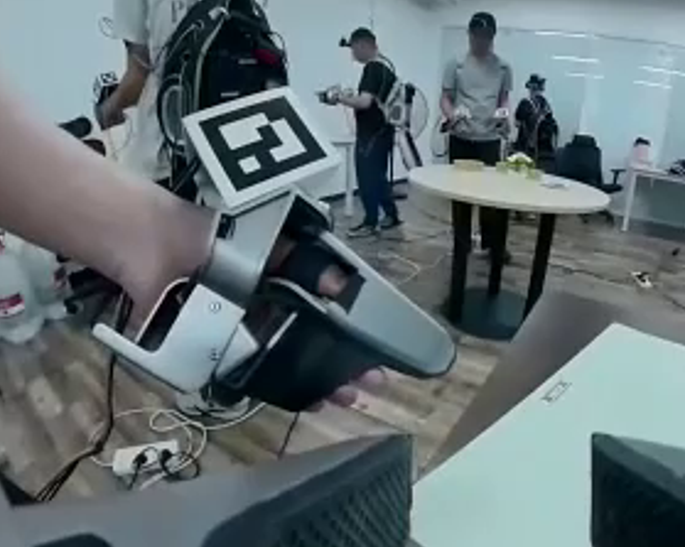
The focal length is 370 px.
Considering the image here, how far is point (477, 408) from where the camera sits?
1.050 feet

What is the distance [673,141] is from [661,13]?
63.07 inches

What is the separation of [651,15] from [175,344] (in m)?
5.223

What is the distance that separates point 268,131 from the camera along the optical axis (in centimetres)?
19.9

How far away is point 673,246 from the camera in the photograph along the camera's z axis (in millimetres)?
2623

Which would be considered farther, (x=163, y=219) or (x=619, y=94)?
(x=619, y=94)

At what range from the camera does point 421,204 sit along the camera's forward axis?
13.215 feet

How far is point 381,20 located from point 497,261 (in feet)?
10.878

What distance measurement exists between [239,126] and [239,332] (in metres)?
0.104

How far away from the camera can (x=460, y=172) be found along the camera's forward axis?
1673mm

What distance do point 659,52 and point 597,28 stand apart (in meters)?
0.817

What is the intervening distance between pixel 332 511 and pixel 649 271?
3.168 m

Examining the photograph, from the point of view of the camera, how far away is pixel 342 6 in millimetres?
3351

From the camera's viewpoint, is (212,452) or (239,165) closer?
(239,165)

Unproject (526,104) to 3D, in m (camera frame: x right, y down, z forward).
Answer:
(1.795, -1.801, 3.281)

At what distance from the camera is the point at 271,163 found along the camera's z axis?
190 millimetres

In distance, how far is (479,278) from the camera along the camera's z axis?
2.234 meters

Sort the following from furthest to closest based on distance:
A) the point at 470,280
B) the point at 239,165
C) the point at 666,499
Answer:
the point at 470,280 > the point at 239,165 > the point at 666,499

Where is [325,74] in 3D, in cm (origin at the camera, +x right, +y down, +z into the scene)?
(-26.4, -191.2, 348.7)

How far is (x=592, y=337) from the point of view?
15.60 inches

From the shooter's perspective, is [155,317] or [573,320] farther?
[573,320]

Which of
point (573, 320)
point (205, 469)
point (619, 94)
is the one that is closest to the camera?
point (573, 320)

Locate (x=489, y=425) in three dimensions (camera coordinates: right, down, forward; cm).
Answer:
(12.2, 13.8, 29.8)
